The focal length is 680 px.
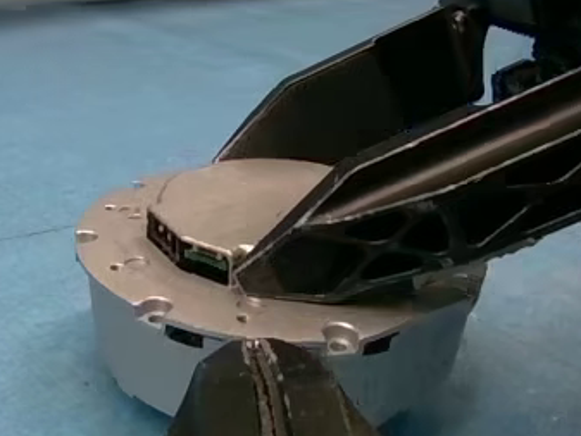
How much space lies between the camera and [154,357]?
0.432 ft

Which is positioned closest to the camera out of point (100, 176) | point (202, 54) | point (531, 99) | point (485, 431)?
point (531, 99)

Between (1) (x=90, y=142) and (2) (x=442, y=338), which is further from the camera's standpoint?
(1) (x=90, y=142)

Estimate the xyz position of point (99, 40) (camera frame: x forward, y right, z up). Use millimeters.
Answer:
(457, -130, 121)

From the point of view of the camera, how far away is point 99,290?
13.6cm

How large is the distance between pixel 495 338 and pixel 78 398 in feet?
0.386

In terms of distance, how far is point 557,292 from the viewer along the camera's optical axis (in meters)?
0.228

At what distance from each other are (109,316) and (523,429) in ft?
0.334

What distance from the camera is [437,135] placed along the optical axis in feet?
0.398

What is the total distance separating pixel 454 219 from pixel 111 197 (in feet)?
0.281

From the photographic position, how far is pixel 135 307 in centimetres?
12.7

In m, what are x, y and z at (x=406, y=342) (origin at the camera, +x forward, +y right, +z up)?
(0.132, 0.022, -0.024)

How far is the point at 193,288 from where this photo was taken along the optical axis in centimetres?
13.3

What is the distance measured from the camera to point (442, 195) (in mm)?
116

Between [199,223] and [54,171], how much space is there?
148 millimetres

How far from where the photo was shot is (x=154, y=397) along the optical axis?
0.452 feet

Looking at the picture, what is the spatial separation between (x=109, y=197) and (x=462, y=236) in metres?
0.087

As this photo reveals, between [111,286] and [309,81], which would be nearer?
[111,286]

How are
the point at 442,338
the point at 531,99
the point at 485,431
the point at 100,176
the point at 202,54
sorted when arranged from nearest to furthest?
the point at 531,99 → the point at 442,338 → the point at 485,431 → the point at 100,176 → the point at 202,54

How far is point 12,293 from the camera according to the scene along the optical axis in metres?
0.190

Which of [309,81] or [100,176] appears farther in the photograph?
[100,176]

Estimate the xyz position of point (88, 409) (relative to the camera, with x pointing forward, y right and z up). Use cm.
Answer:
(15.2, -4.7, -4.5)
